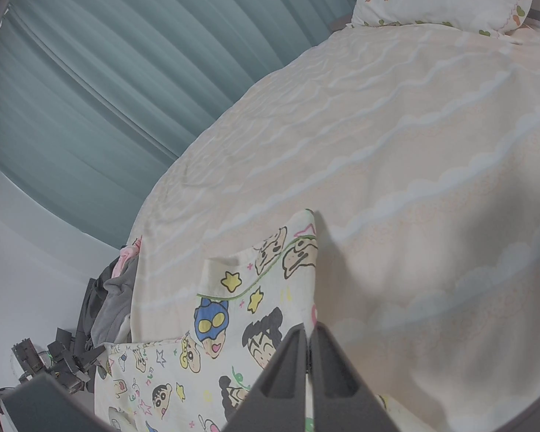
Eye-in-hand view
> Tell me by how much point (x=368, y=150) is farther from the camera than point (x=418, y=225).
A. 2.9 cm B. 6.3 cm C. 13.9 cm D. 1.3 cm
B
> Tell me by how much point (x=268, y=120) is farther from the camera than point (x=328, y=172).
A. 58.1 cm B. 20.8 cm C. 97.1 cm D. 34.7 cm
B
> Tell me by how much point (x=314, y=88) is farther from the camera than point (x=432, y=143).
A. 40.7 cm B. 22.4 cm
B
> In this picture, how far from the camera is point (x=266, y=265)?
A. 7.4 cm B. 15.4 cm
B
